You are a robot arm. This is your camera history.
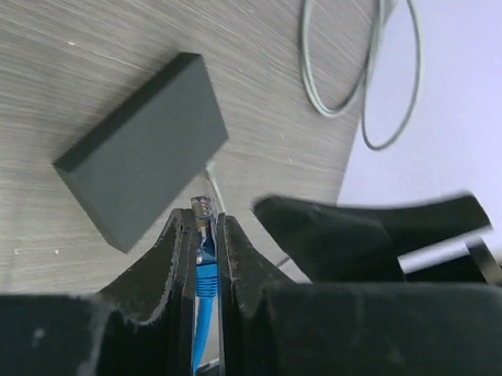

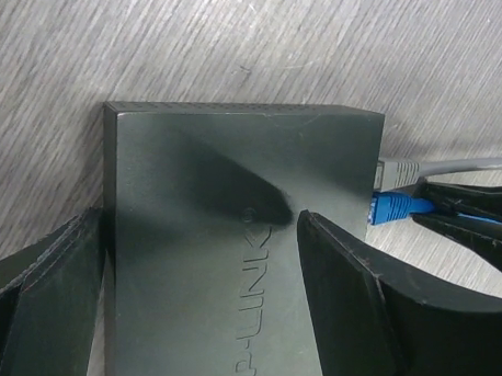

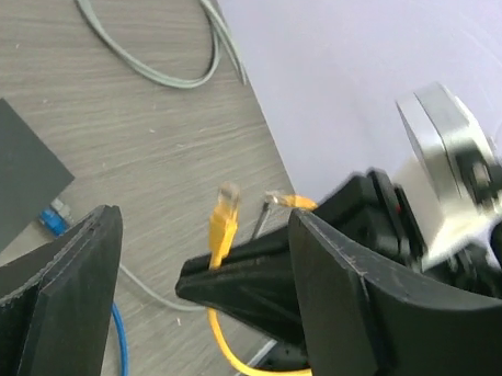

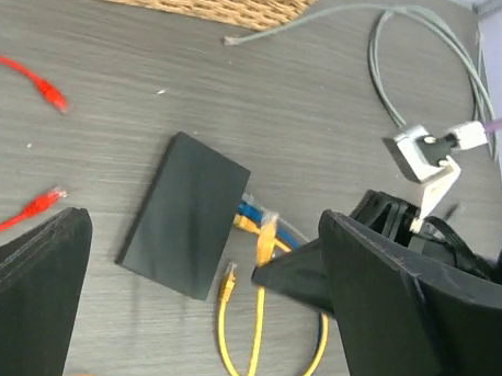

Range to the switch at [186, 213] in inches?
18.0
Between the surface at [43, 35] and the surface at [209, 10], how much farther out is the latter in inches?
3.7
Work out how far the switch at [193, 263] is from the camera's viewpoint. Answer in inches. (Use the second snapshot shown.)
5.5
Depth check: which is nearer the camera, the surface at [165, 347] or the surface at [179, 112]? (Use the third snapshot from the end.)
surface at [179, 112]
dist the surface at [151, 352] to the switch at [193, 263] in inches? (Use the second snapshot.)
1.3
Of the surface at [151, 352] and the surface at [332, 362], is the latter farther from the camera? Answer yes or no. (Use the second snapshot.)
No
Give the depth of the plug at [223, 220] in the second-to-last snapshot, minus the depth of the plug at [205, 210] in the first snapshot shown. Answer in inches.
3.3
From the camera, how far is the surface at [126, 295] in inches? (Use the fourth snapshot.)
17.1
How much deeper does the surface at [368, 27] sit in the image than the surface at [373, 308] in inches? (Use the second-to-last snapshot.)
23.9
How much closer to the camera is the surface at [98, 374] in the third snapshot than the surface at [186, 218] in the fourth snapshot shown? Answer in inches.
13.3
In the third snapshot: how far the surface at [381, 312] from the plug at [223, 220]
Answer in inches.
6.1
